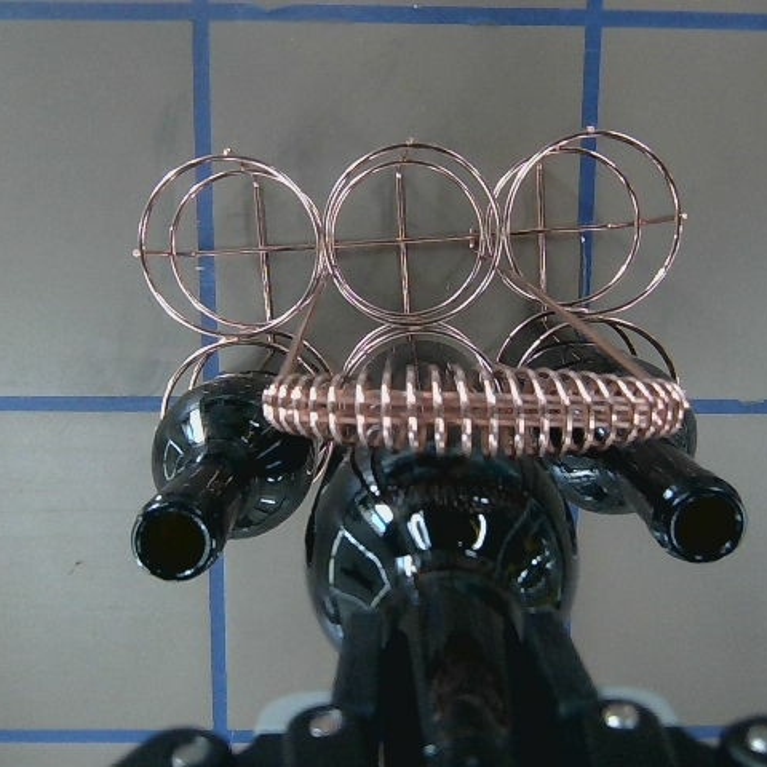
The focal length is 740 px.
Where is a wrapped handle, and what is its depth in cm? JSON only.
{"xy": [472, 408], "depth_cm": 15.6}
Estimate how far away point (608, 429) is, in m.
0.16
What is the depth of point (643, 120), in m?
0.46
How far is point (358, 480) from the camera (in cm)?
19.6
